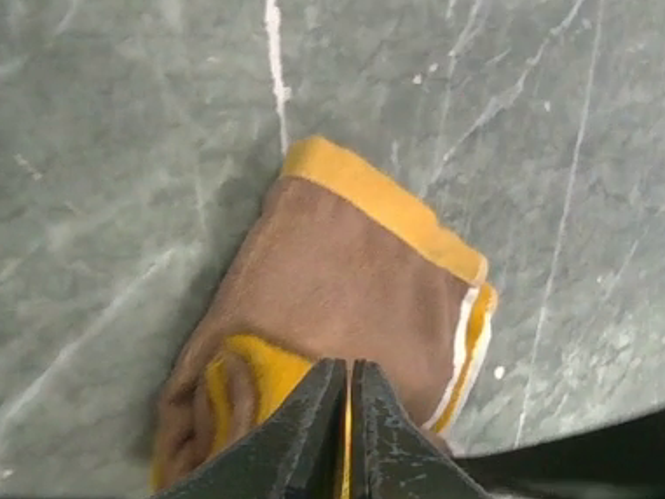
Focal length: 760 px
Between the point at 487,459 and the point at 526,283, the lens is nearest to the point at 487,459.
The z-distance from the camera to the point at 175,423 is 23 cm.
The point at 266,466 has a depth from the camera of 9 cm.
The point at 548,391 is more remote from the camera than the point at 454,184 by 6 cm.
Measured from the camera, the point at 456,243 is 31 cm away.
